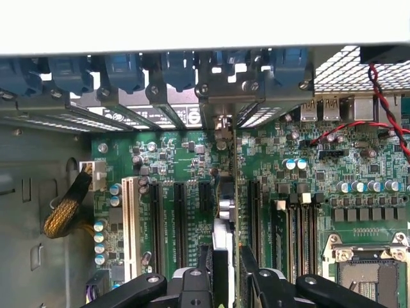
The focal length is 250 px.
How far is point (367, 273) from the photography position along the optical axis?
8.26 inches

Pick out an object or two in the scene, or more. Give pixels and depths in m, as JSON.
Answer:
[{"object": "gpu", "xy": [223, 212], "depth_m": 0.155}, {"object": "motherboard", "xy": [180, 161], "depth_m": 0.213}]

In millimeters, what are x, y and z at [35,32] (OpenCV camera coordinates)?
(-41, -30, 61)

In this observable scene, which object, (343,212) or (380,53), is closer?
(380,53)

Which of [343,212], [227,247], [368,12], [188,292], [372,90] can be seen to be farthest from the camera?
[343,212]

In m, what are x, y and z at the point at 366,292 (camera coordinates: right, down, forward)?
(0.137, 0.114, 0.211)

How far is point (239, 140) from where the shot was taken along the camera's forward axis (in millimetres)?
213

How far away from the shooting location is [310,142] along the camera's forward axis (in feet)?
0.645

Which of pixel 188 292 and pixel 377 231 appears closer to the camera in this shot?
pixel 188 292

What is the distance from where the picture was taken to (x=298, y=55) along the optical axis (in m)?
0.088

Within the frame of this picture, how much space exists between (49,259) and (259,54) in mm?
177

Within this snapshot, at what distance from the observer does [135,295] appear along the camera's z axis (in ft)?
0.290

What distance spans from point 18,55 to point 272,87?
0.275 feet

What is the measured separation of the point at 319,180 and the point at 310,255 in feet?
0.208

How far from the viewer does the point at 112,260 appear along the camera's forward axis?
0.212 m

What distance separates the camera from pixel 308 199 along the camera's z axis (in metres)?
0.194

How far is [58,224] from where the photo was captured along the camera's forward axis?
14.5cm

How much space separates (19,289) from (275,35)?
17.6 centimetres
